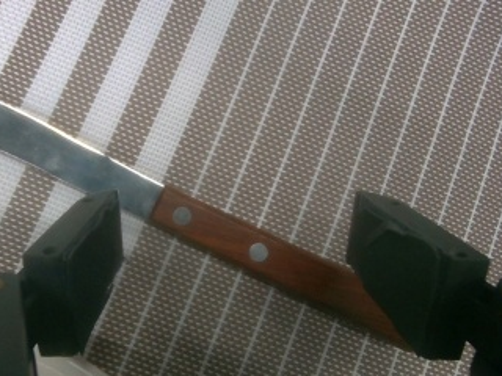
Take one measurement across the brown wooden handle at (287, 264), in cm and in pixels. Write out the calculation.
Actual size ~ 1.6 cm
Endpoints: (276, 287), (296, 246)
Apparent size = sqrt((296 - 276)**2 + (287 - 246)**2) = 46 px
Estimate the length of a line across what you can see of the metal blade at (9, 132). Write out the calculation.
Actual size ~ 1.5 cm
Endpoints: (1, 149), (20, 111)
Apparent size = sqrt((20 - 1)**2 + (149 - 111)**2) = 42 px
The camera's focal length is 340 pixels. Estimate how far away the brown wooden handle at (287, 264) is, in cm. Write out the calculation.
Depth = focal length * actual size / apparent size = 340 * 1.6 / 46 = 11.8 cm
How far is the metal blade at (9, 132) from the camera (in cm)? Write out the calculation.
Depth = focal length * actual size / apparent size = 340 * 1.5 / 42 = 12.1 cm
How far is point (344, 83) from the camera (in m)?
0.136
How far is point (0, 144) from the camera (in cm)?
12.1
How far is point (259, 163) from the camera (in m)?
0.130
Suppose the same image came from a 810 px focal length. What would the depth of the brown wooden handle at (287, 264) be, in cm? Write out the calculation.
Depth = focal length * actual size / apparent size = 810 * 1.6 / 46 = 28.2 cm
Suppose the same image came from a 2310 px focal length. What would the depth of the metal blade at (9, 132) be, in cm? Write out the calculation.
Depth = focal length * actual size / apparent size = 2310 * 1.5 / 42 = 82.5 cm
